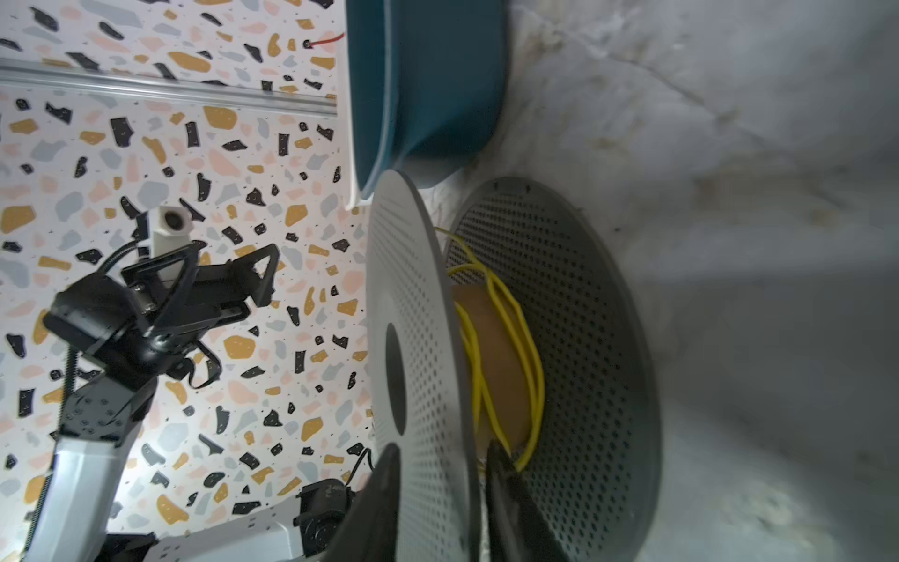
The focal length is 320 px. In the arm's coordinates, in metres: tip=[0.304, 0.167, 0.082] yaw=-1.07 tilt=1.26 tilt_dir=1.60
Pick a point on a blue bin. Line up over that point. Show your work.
Blue bin: at (429, 49)
Going straight down, the gripper lands at: (603, 422)
Gap right in the picture: about -0.043 m
Gap up in the picture: about 0.141 m
Picture right, in the arm's axes = (cos(yaw), sin(yaw)) = (cos(-1.07), sin(-1.07)) = (0.480, -0.877)
Picture up, in the arm's axes = (-sin(yaw), cos(yaw)) = (0.877, 0.480)
Move = gap right * picture right + gap up * picture up = -0.043 * (0.480, -0.877) + 0.141 * (0.877, 0.480) = (0.103, 0.105) m
Goal = tip + move = (0.304, 0.167) + (0.103, 0.105) = (0.407, 0.272) m
Length of the move = sqrt(0.103^2 + 0.105^2) = 0.147 m
Lined up before moving (within 0.02 m)? 0.147 >= 0.02, so no
